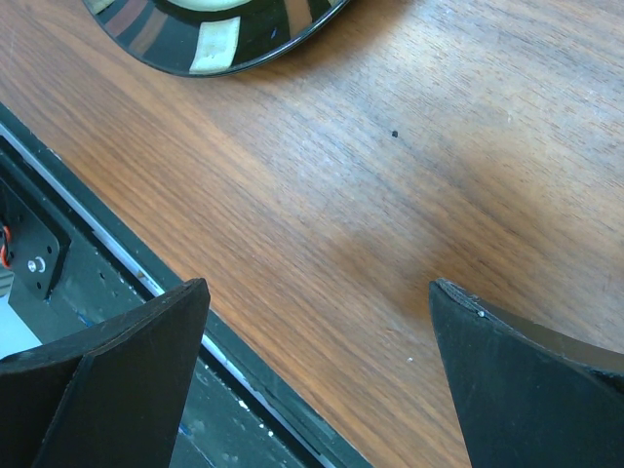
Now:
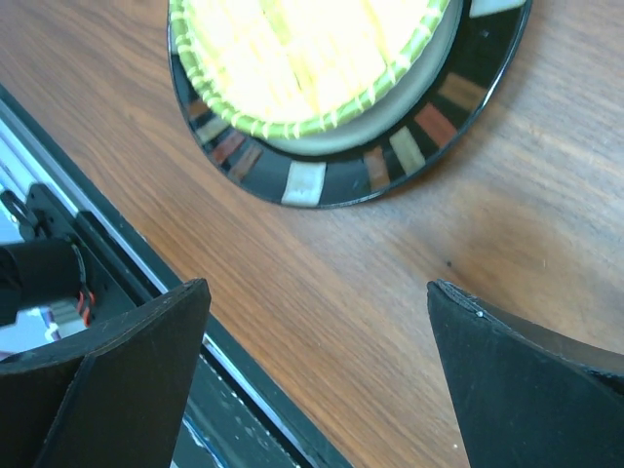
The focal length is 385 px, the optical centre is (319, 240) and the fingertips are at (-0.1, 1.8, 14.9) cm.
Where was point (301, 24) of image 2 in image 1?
out of view
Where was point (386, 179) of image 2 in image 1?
[308, 19]
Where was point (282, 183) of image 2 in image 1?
[191, 50]
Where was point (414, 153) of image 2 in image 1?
out of view
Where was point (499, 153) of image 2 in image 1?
out of view
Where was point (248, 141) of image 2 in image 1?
[150, 7]
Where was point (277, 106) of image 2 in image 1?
out of view
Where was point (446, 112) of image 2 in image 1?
out of view
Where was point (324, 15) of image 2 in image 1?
out of view
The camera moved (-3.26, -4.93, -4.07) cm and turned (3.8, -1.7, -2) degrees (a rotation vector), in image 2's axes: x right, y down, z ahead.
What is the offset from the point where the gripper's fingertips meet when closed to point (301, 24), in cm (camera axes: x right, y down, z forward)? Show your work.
Same point in image 1: out of view, so can't triangulate
Estimated depth ≈ 21.3 cm
Right of the camera = (x - centre x) · depth / focal length = (301 - 319) · 21.3 / 385 = -1.0 cm
Down from the camera = (y - centre y) · depth / focal length = (24 - 240) · 21.3 / 385 = -12.0 cm
From the fingertips = (right, down, depth) - fingertips = (-1.0, -12.0, 21.3) - (-0.1, 1.8, 14.9) = (-0.9, -13.8, 6.4) cm
If I closed now, would that point be between the fingertips? no
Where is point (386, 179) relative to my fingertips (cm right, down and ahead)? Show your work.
Same point in image 1: (308, 19)
Lens distortion: small
With the camera's turn undone = (308, 19) rotated by (-3.8, 1.7, 2) degrees = (327, 52)
Disparity in y = 52 - 179 = -127 px
Pixels from centre = 52 - 240 = -188 px
Depth = (focal length · move down - pixels from centre · move ahead) / disparity = (385 · (-4.93) - (-188) · (-4.07)) / (-127) = (-1898.05 - 765.16) / (-127) = -2663.21 / (-127) = 21.0 cm
Right of the camera = (x - centre x) · depth / focal length = (386 - 319) · 21.0 / 385 = 3.7 cm
Down from the camera = (y - centre y) · depth / focal length = (179 - 240) · 21.0 / 385 = -3.3 cm
From the fingertips = (right, down, depth) - fingertips = (3.7, -3.3, 21.0) - (-0.1, 1.8, 14.9) = (3.8, -5.1, 6.1) cm
If I closed now, would that point be between the fingertips? no
